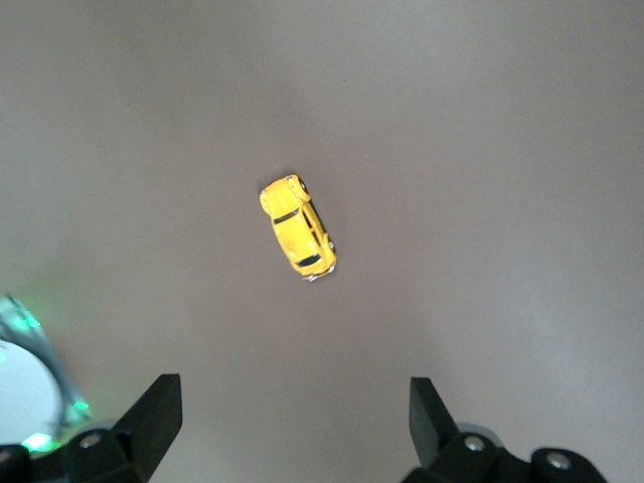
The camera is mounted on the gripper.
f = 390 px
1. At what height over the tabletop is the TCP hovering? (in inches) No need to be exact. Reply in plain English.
The tips are 10 inches up.
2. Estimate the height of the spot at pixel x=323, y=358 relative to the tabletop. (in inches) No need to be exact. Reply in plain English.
It's 0 inches up.
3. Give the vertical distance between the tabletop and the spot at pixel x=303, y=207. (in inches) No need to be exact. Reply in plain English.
Its height is 1 inch.
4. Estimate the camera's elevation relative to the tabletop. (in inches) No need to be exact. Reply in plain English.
It's 16 inches up.
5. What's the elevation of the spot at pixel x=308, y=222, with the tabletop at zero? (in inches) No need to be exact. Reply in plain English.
Its height is 1 inch.
